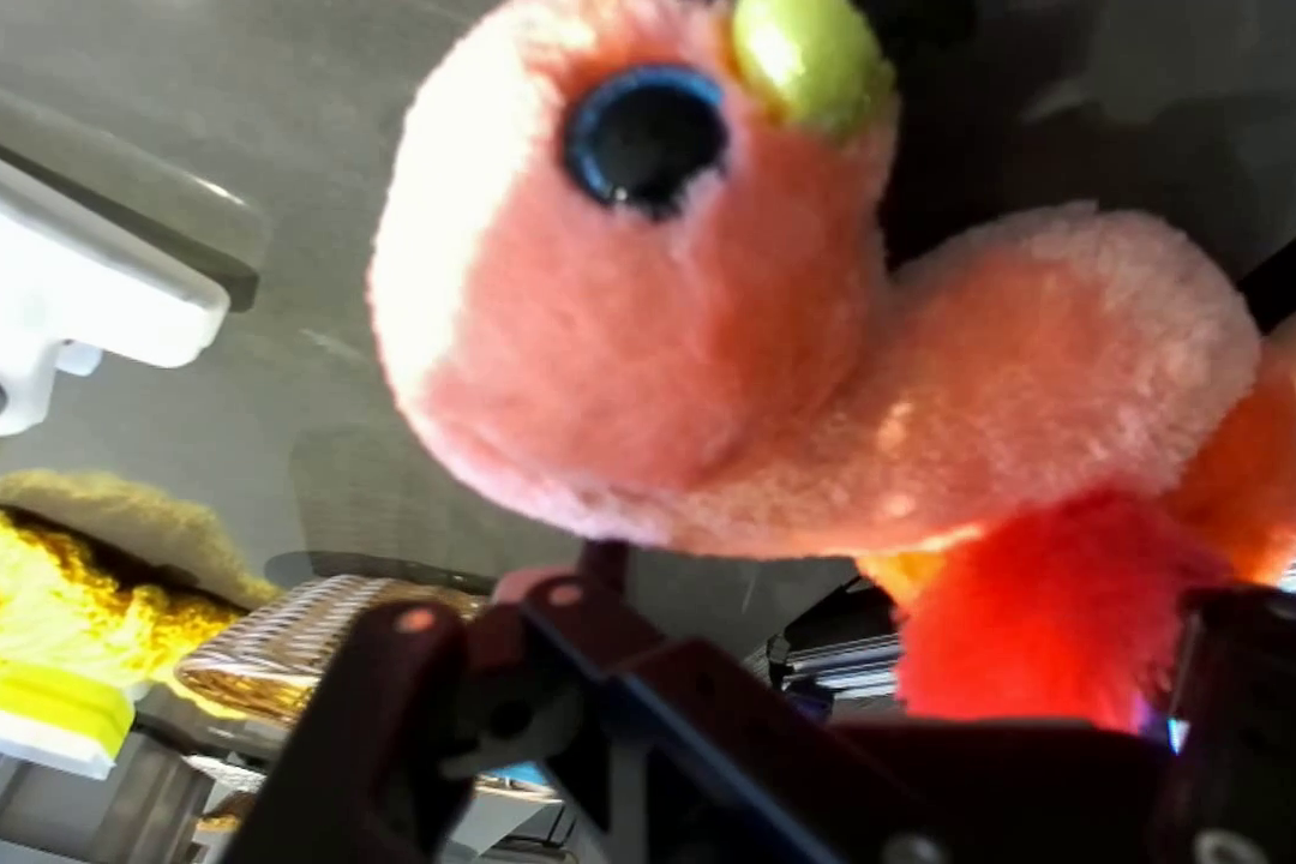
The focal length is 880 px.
Q1. If someone meant to list the glossy dark eye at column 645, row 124 and the plush toy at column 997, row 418 from right to left but mistakenly went left to right, which would they name first, the glossy dark eye or the plush toy?
1. the plush toy
2. the glossy dark eye
A1. 2. the glossy dark eye

Q2. To find the glossy dark eye in the image after spotting the plush toy, should I look left or right?
1. right
2. left
A2. 2. left

